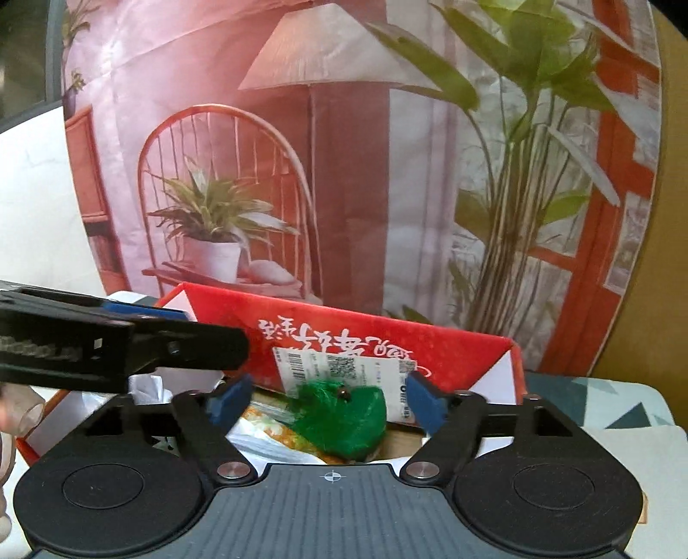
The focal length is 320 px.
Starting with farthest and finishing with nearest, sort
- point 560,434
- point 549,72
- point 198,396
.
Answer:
point 549,72, point 198,396, point 560,434

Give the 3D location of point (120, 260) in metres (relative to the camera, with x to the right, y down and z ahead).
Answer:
(-0.546, -0.106, 0.709)

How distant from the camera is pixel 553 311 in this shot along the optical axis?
39.5 centimetres

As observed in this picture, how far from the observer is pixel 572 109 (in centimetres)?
25.4

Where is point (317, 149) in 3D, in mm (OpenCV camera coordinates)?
(-17, -213, 417)

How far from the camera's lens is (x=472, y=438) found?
0.221ft

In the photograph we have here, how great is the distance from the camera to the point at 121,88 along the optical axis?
448mm

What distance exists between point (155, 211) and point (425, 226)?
534mm

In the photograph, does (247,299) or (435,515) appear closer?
(435,515)

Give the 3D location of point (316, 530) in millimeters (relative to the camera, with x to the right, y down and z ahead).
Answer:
(-2, 37, 42)

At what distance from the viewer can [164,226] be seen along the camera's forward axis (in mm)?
601

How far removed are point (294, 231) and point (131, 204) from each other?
416 mm

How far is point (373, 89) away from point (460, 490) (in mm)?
426

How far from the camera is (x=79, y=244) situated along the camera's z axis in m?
0.864

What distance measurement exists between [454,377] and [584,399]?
239mm

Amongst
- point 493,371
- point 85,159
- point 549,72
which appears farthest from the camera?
point 85,159

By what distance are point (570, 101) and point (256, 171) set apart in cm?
46.5

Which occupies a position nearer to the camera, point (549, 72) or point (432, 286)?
point (549, 72)

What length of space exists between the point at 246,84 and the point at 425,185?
0.303 metres

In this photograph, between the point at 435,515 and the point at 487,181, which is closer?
the point at 435,515

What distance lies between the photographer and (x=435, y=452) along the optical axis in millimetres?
63

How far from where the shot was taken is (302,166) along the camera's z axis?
438mm

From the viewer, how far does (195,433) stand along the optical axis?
0.069m
